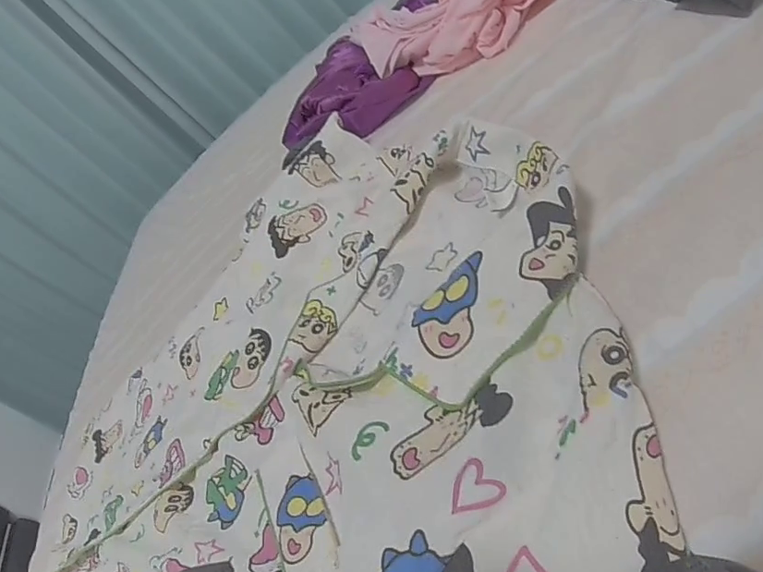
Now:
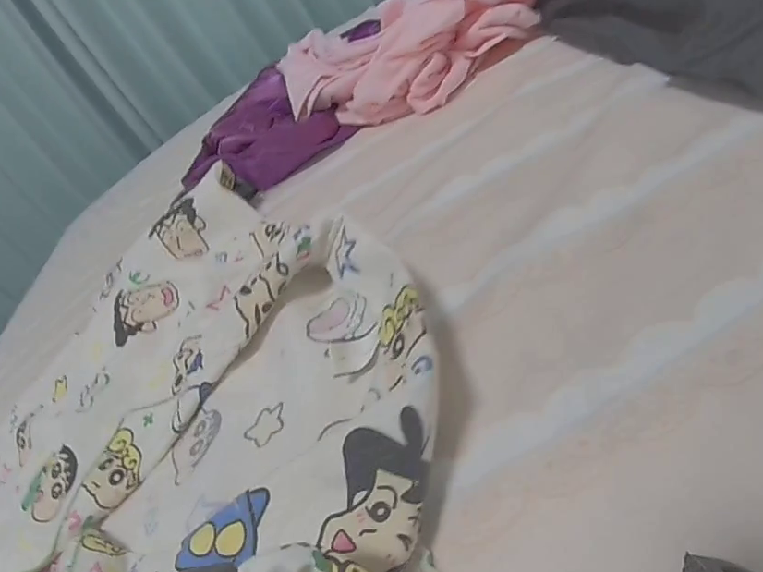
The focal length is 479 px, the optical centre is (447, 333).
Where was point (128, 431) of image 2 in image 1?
[316, 301]
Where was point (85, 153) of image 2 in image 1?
[137, 159]
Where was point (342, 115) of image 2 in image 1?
[420, 68]
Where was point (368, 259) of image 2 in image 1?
[496, 141]
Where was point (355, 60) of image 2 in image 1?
[426, 24]
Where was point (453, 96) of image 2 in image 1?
[512, 40]
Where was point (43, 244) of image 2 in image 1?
[109, 250]
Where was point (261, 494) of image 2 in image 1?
[474, 262]
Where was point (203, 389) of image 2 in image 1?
[380, 254]
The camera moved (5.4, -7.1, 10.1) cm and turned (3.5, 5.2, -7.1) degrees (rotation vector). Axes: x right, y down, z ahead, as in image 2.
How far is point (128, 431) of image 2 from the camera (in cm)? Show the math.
In image 1: (316, 301)
Lens distortion: too large to triangulate
Depth ~ 23.5 cm
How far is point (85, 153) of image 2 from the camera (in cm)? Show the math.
In image 1: (137, 159)
Lens distortion: too large to triangulate
Depth ~ 126.6 cm
